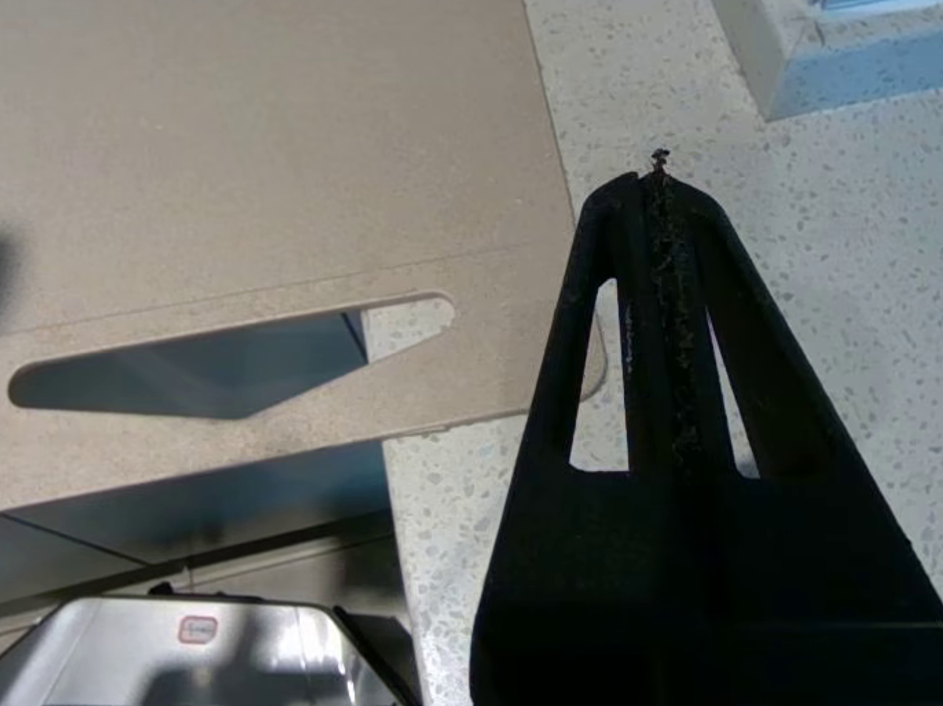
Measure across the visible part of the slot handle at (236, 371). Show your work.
Real size ~ 11.5 cm
Edges: (23, 409), (367, 349)
Apparent size = sqrt((367 - 23)**2 + (409 - 349)**2) = 349 px
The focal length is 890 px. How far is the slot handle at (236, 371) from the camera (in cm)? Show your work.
Depth = focal length * real size / apparent size = 890 * 11.5 / 349 = 29.3 cm
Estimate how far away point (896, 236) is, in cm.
33.5
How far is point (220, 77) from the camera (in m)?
0.340
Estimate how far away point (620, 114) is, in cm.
35.0
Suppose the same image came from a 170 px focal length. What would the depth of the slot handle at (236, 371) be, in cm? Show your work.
Depth = focal length * real size / apparent size = 170 * 11.5 / 349 = 5.6 cm
